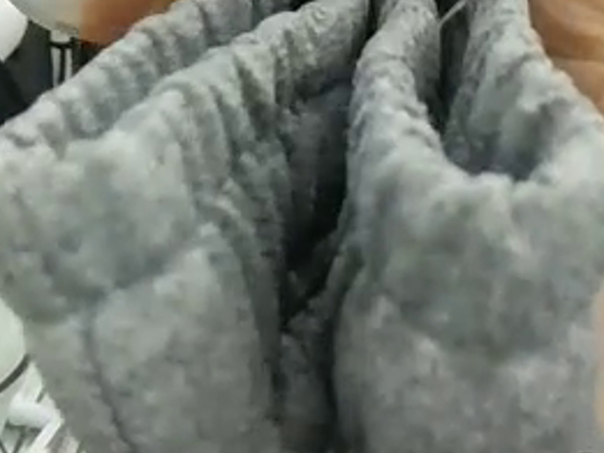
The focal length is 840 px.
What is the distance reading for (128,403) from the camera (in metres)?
0.071

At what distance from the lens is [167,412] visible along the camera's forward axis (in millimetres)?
72

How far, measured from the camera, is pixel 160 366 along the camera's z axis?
0.234 feet

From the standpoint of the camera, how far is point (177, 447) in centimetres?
7.4

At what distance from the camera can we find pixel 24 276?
0.225 feet

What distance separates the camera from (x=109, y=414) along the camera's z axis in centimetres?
7.2

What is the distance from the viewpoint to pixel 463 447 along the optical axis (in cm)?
6.9

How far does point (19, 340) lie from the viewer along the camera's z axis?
0.813 m
